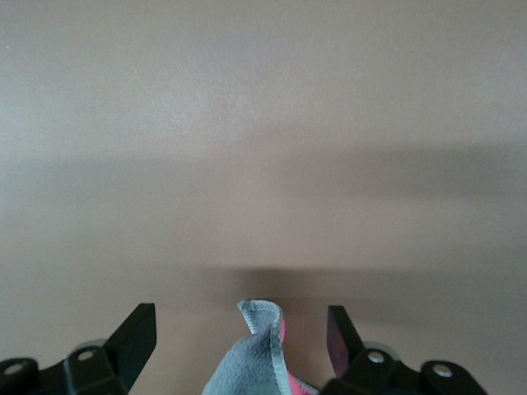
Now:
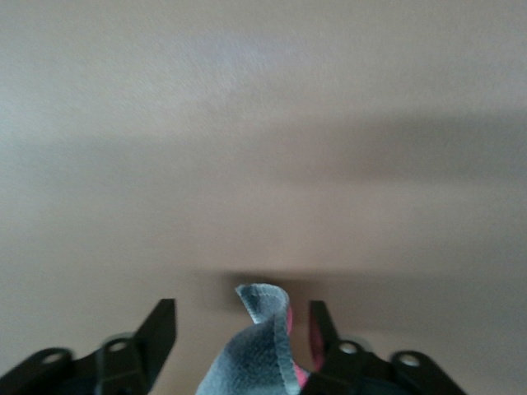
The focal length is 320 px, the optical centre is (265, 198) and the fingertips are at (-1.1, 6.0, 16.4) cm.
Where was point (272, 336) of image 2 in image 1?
[268, 343]
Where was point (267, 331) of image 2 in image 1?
[263, 339]
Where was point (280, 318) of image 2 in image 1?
[275, 327]
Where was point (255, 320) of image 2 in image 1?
[253, 331]
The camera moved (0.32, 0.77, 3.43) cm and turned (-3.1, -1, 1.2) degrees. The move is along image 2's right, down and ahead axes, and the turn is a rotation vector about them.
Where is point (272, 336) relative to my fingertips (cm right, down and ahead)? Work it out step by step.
Match in image 1: (268, 343)
Lens distortion: small
Corrected for the turn = (268, 343) rotated by (3.1, 1, -1.2) degrees = (276, 323)
Shift in y = 323 − 336 = -13 px
Pixels from centre = 323 − 198 = 125 px
Depth = (focal length × move down − pixels from centre × move ahead) / shift = (320 × 0.77 − 125 × 3.43) / (-13) = (246.4 − 428.75) / (-13) = -182.35 / (-13) = 14.0 cm
Right of the camera = (x − centre x) × depth / focal length = (272 − 265) × 14.0 / 320 = 0.3 cm
Down from the camera = (y − centre y) × depth / focal length = (336 − 198) × 14.0 / 320 = 6.0 cm
Offset = (right, down, depth) − fingertips = (0.3, 6.0, 14.0) − (-1.1, 6.0, 16.4) = (1.4, 0.0, -2.4) cm
Would closing now pinch that exact spot? yes
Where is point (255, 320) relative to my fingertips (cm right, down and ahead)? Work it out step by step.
Match in image 1: (253, 331)
Lens distortion: small
Corrected for the turn = (253, 331) rotated by (3.1, 1, -1.2) degrees = (261, 311)
Shift in y = 311 − 320 = -9 px, too small to triangulate
Estimated depth ≈ 18.3 cm
Right of the camera = (x − centre x) × depth / focal length = (255 − 265) × 18.3 / 320 = -0.6 cm
Down from the camera = (y − centre y) × depth / focal length = (320 − 198) × 18.3 / 320 = 7.0 cm
Offset = (right, down, depth) − fingertips = (-0.6, 7.0, 18.3) − (-1.1, 6.0, 16.4) = (0.5, 1.0, 1.9) cm
Would closing now pinch that exact spot? no
